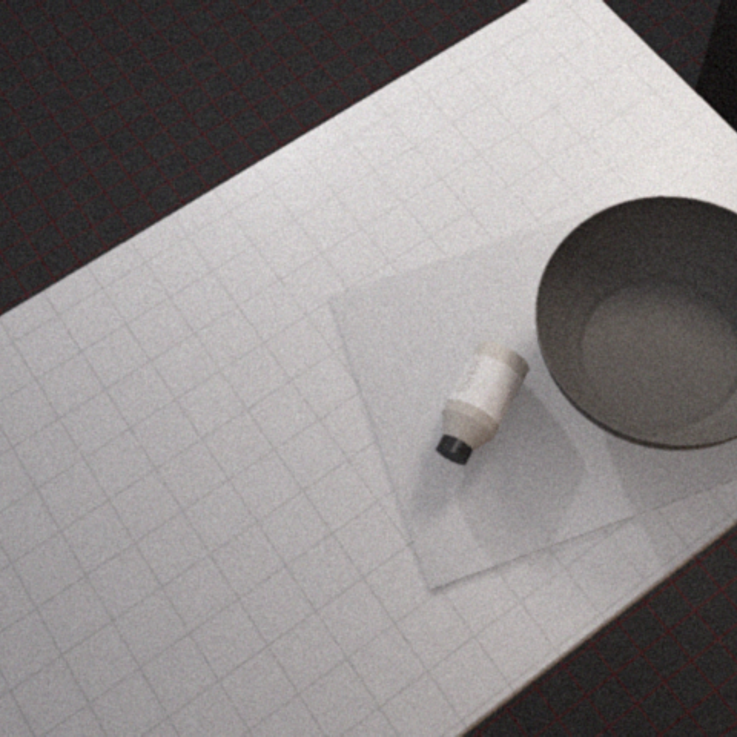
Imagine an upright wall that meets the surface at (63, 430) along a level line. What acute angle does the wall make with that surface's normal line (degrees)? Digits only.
0
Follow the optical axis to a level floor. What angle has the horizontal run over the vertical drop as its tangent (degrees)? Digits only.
24
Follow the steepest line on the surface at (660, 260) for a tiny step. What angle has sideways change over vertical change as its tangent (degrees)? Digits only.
45
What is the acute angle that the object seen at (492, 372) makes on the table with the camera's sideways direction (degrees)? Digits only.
61
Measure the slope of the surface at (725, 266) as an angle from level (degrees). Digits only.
51
